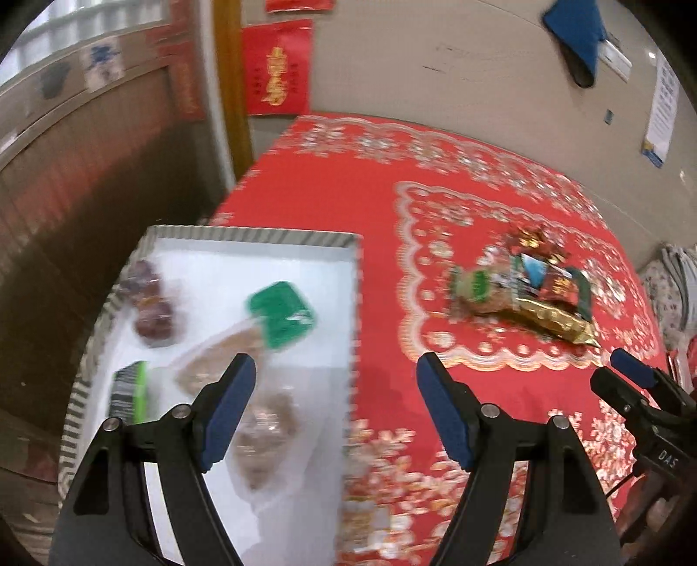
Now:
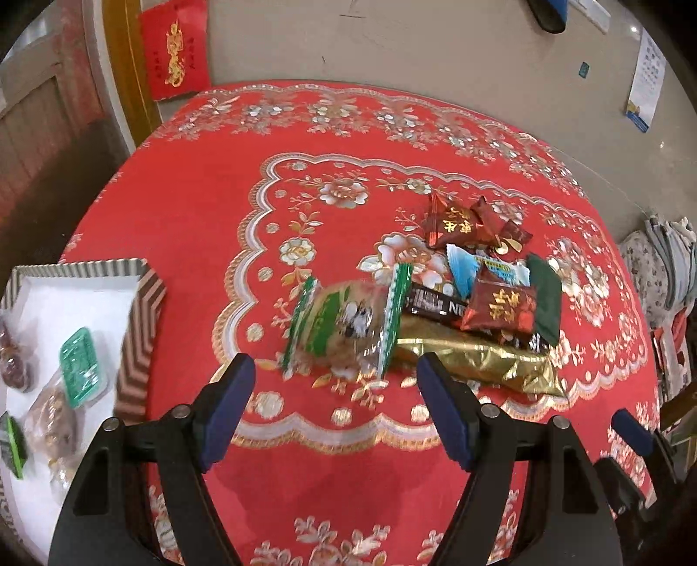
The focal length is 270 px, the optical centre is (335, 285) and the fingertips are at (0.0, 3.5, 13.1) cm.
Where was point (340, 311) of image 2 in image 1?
[488, 278]
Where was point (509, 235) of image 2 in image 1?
[557, 252]
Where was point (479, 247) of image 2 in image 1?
[540, 258]
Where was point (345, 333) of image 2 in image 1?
[497, 287]
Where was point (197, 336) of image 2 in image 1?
[384, 295]
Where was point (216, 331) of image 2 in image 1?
[399, 292]
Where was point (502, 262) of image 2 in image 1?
[556, 267]
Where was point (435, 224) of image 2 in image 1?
[514, 240]
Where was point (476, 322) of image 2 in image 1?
[547, 295]
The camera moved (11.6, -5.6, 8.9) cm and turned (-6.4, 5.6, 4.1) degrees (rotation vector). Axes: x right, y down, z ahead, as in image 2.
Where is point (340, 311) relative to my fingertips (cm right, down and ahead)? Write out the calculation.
In image 1: (488, 278)
Lens distortion: too large to triangulate
Depth: about 14.0 cm
Right of the camera = (x - centre x) * depth / focal length = (340 - 335) * 14.0 / 270 = 0.3 cm
Down from the camera = (y - centre y) * depth / focal length = (311 - 285) * 14.0 / 270 = 1.3 cm
Offset = (right, down, depth) - fingertips = (0.3, 1.3, 14.0) - (0.0, 3.5, 13.1) = (0.3, -2.2, 0.9) cm
Between the fingers? maybe
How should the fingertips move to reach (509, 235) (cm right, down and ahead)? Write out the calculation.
In image 1: (557, 252)
Lens distortion: too large to triangulate
Depth: about 23.0 cm
Right of the camera: about 17.8 cm
Down from the camera: about -5.1 cm
Offset = (right, down, depth) - fingertips = (17.8, -5.1, 23.0) - (0.0, 3.5, 13.1) = (17.8, -8.6, 9.9) cm
Between the fingers? no
